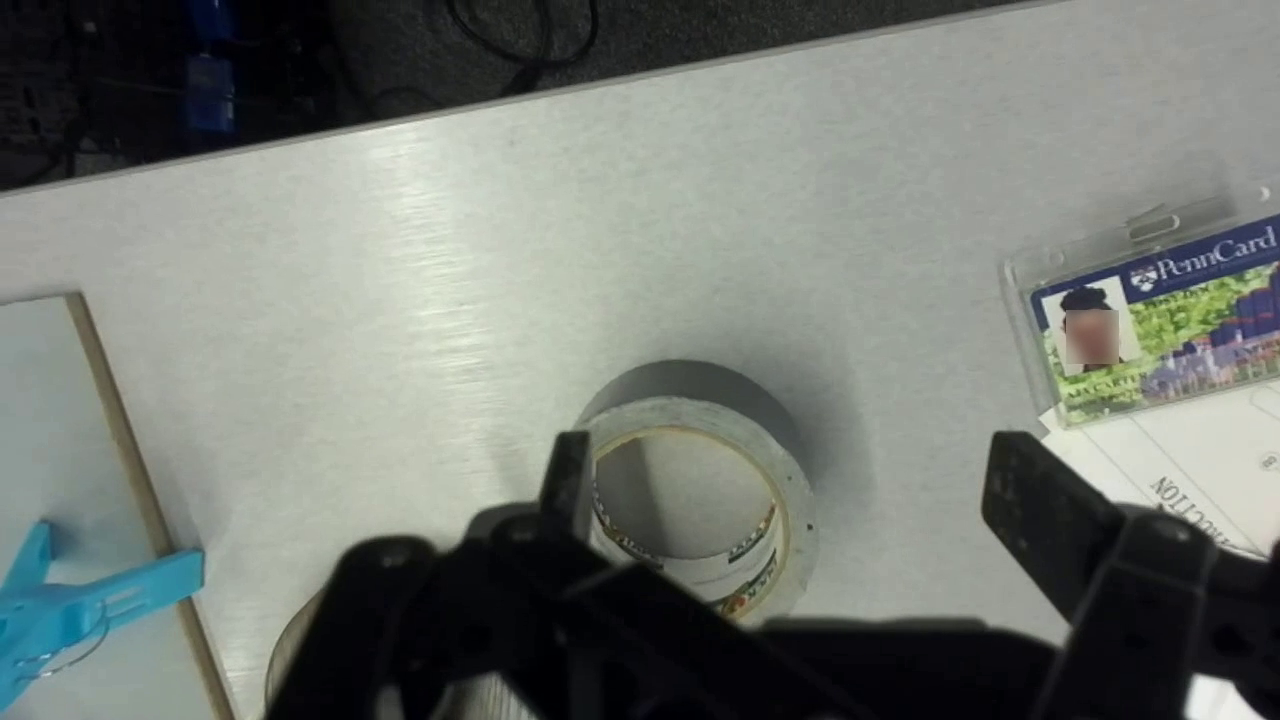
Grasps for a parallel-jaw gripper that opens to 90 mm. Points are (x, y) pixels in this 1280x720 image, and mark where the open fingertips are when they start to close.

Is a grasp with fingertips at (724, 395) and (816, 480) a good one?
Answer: No

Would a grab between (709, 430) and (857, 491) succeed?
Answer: No

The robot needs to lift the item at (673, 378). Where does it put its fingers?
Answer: [[736, 474], [832, 446]]

